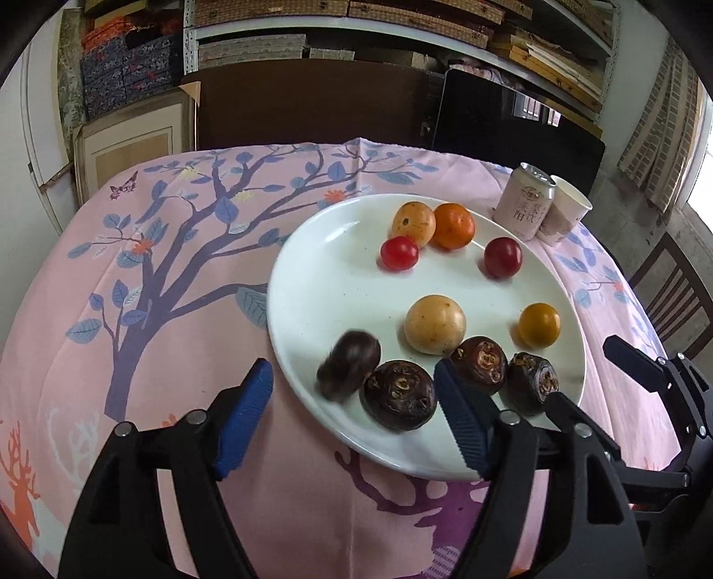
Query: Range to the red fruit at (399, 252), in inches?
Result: Maybe 8.5 in.
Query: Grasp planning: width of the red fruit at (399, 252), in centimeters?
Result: My estimate is 3.2 cm.
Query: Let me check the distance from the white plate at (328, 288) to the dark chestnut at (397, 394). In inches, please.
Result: Somewhere around 3.9 in.
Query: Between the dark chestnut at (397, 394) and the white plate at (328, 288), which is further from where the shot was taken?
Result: The farther one is the white plate.
